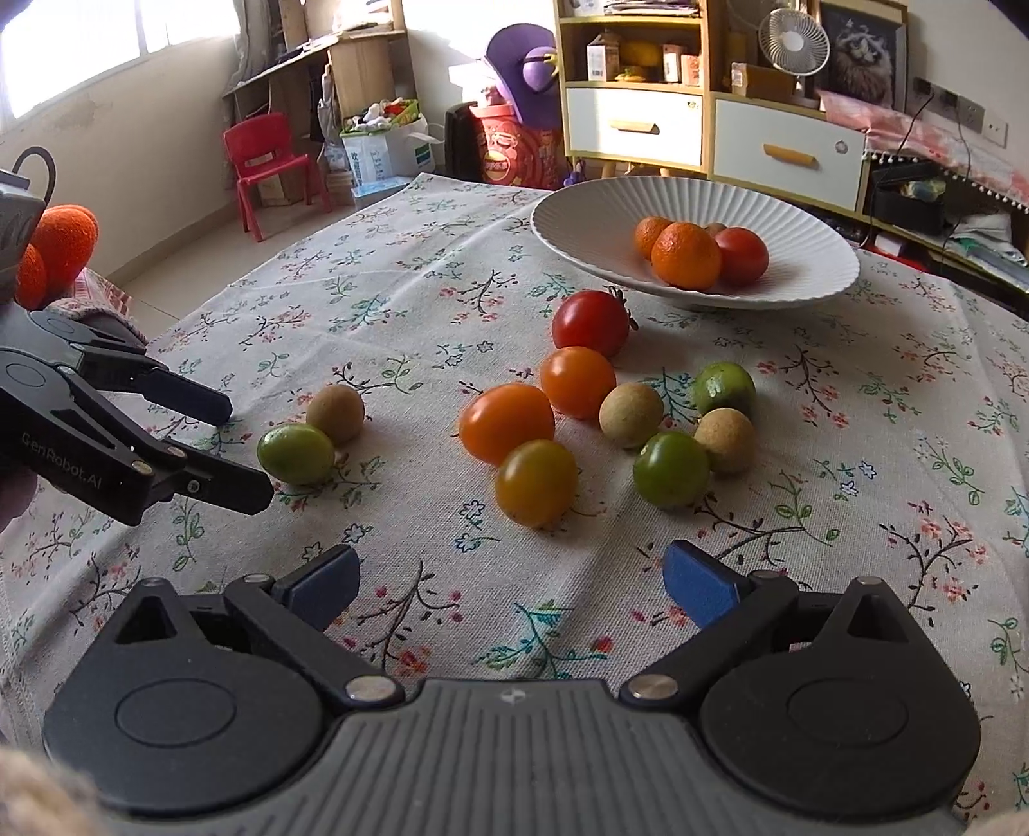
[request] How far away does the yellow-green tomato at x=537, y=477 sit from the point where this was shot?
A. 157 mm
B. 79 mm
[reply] A. 157 mm
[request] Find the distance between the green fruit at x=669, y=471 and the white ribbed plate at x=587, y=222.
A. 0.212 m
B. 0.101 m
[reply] A. 0.212 m
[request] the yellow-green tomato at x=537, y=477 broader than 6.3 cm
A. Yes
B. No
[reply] B. No
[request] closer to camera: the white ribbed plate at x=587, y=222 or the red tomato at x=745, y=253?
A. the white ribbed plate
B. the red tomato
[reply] B. the red tomato
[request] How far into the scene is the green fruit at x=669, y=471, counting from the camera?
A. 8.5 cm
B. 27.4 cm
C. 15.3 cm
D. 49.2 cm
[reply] C. 15.3 cm
